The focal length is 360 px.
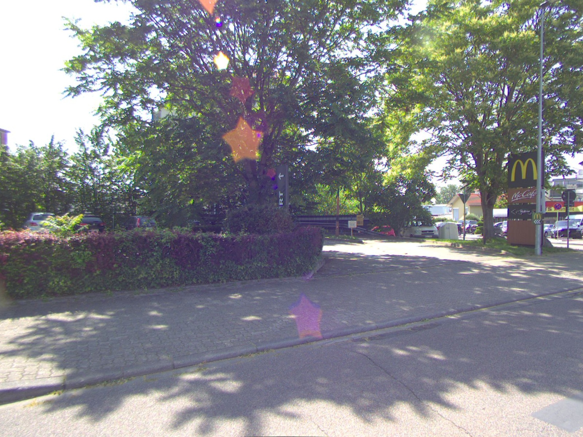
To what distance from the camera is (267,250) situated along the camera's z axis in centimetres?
839

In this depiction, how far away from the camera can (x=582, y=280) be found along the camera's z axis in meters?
9.60

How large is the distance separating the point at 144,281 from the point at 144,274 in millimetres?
157

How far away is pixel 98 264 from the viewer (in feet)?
21.1

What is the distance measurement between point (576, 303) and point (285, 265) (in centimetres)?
590

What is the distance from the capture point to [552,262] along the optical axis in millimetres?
12329

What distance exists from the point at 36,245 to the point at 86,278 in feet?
3.09

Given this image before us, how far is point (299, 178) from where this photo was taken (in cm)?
1194

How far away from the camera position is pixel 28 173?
2424 cm

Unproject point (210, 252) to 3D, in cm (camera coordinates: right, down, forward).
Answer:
(-171, 69, 756)

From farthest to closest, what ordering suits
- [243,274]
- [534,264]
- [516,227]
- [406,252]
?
[516,227], [406,252], [534,264], [243,274]

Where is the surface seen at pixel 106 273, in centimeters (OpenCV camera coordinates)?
(-339, 97, 652)

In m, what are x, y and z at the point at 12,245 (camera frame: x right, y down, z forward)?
(-4.50, 0.43, 5.74)

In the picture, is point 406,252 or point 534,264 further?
point 406,252

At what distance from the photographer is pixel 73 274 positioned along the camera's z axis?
6240mm

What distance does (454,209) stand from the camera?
2854 inches

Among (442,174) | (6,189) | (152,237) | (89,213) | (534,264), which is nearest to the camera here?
(152,237)

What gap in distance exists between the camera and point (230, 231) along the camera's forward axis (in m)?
8.39

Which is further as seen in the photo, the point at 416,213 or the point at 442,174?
the point at 416,213

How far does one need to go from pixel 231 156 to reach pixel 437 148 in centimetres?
1091

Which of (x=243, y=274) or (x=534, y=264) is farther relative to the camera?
(x=534, y=264)

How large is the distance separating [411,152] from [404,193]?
112 inches

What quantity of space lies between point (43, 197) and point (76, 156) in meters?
3.83
